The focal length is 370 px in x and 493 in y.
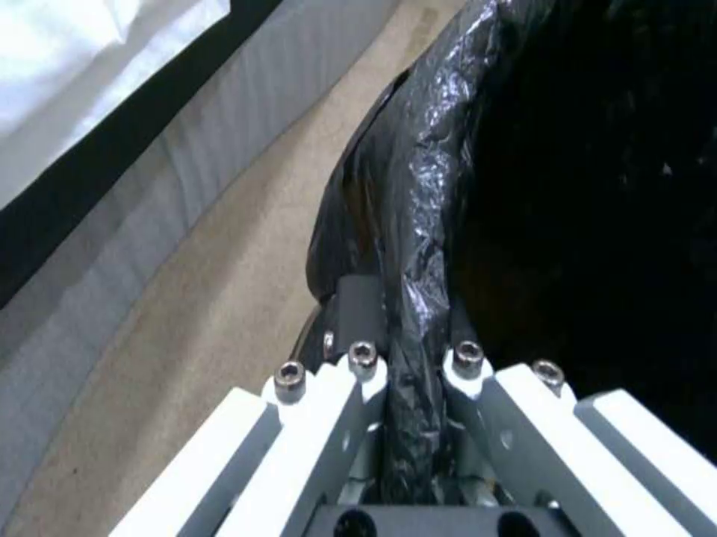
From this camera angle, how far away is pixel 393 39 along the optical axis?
98.0 centimetres

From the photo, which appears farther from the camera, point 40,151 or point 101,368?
point 101,368

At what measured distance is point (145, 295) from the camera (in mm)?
543

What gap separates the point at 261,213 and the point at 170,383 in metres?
0.25

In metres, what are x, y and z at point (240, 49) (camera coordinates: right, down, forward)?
(-0.180, -0.252, 0.555)

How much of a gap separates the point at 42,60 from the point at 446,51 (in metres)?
0.25

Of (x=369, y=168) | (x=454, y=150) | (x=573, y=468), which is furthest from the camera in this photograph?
(x=369, y=168)

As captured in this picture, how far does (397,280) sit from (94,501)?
0.49m

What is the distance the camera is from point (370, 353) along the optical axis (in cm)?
9.4

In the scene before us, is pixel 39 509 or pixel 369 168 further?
pixel 39 509

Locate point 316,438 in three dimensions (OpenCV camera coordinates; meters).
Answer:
(-0.008, 0.025, 0.072)

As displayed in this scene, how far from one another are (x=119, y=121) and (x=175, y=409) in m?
0.27

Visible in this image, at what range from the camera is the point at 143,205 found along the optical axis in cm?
48.8

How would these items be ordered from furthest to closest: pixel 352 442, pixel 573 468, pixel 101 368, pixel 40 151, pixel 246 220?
pixel 246 220 → pixel 101 368 → pixel 40 151 → pixel 352 442 → pixel 573 468

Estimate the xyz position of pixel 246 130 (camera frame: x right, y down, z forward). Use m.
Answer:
(-0.196, -0.184, 0.641)

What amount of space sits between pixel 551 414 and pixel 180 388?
0.51 metres

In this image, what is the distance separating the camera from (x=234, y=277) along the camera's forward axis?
0.57 metres

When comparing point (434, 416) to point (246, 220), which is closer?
point (434, 416)

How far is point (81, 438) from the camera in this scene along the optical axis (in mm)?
446

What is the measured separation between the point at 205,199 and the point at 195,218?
0.094ft

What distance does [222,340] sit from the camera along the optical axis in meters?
0.52

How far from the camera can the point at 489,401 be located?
8.6cm

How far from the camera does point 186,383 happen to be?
489mm
